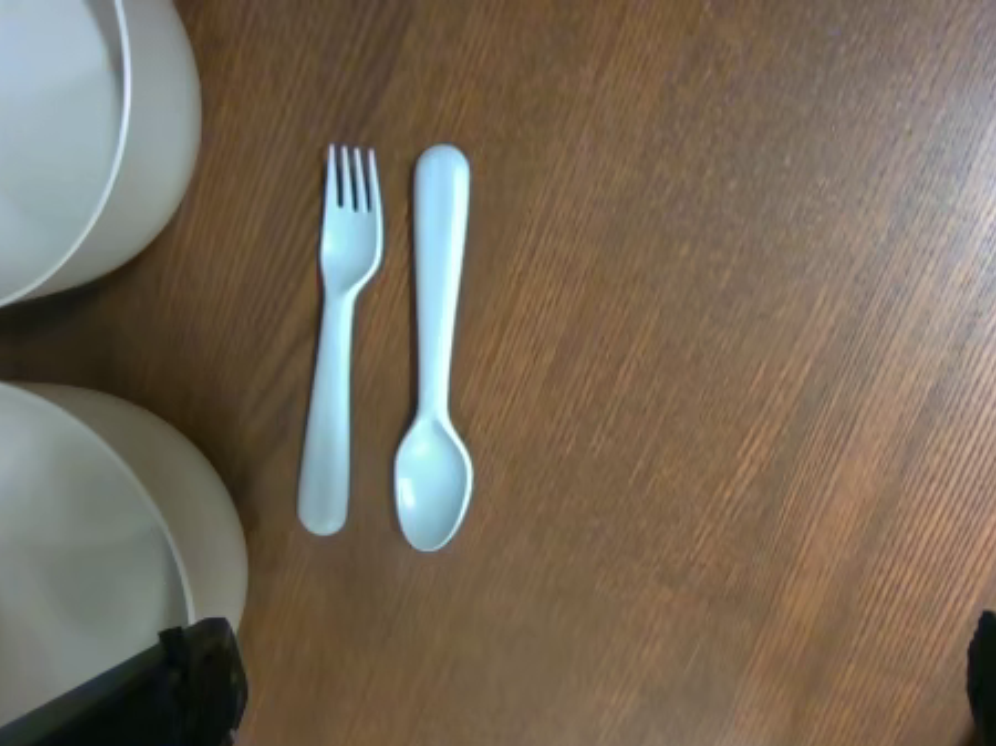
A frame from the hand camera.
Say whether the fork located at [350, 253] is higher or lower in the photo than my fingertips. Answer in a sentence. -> In the photo, the fork located at [350, 253] appears higher than the fingertips.
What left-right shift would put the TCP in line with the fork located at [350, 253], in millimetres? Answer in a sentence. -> The TCP must translate sideways to align with the fork located at [350, 253], by 97 millimetres to the left.
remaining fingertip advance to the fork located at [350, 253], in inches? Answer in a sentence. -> The forward distance from the fingertips along the tool axis to the fork located at [350, 253] is 8.5 inches.
